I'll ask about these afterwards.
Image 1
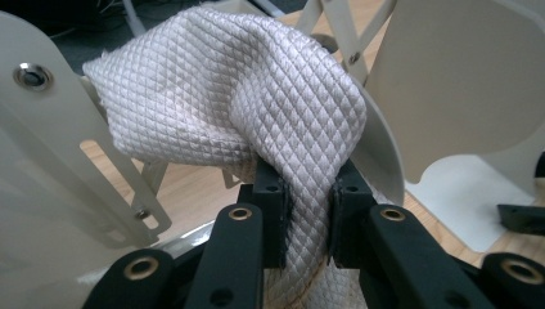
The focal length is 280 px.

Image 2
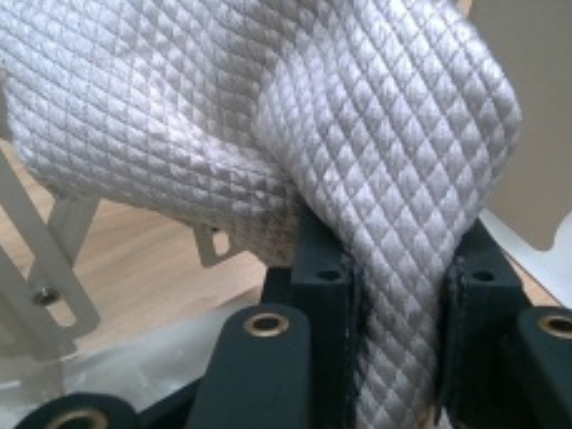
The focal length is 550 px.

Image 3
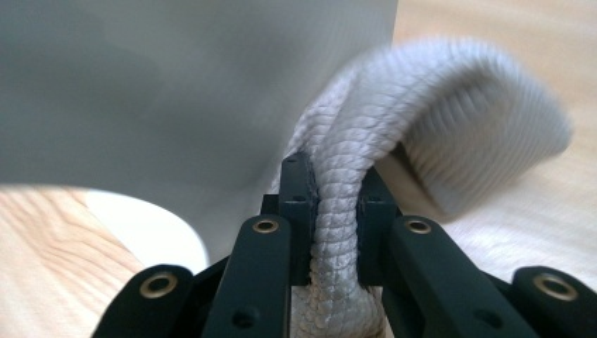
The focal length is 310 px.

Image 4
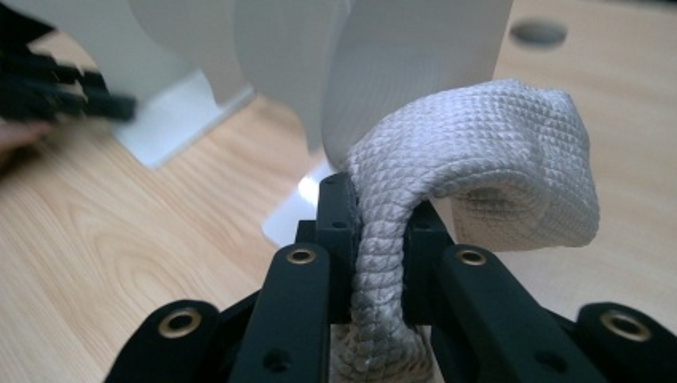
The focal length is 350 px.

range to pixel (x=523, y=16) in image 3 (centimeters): 16
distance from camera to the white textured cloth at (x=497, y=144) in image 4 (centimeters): 9
